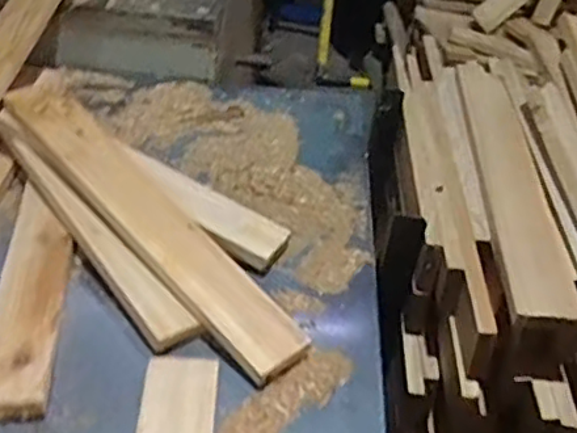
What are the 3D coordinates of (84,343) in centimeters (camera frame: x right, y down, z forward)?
(-21.1, 13.1, 76.2)

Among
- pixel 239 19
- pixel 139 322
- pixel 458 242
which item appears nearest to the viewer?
pixel 139 322

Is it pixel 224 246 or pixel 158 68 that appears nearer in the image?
pixel 224 246

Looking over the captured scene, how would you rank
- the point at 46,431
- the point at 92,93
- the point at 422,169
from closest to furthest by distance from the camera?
the point at 46,431, the point at 422,169, the point at 92,93

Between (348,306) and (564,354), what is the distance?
9.66 inches

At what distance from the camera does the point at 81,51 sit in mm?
1227

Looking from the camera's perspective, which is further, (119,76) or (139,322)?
(119,76)

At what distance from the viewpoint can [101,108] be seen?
1156 mm

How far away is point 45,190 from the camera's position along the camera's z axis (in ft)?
3.00

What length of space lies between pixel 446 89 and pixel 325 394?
59.4cm

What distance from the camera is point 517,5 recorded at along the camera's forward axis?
2428mm

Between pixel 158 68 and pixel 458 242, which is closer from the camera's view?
pixel 458 242

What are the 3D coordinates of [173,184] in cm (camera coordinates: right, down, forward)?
(-14.2, -4.0, 91.0)

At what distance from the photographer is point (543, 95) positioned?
40.11 inches

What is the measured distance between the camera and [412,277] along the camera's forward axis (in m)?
0.87

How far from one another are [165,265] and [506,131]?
504mm

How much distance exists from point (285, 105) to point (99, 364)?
1.962 feet

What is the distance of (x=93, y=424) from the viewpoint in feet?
2.26

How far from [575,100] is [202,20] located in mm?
580

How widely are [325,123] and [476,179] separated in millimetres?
307

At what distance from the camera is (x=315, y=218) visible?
3.153ft

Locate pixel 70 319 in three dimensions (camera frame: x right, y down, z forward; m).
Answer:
(-0.232, 0.110, 0.785)

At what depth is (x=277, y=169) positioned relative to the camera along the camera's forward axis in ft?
3.46
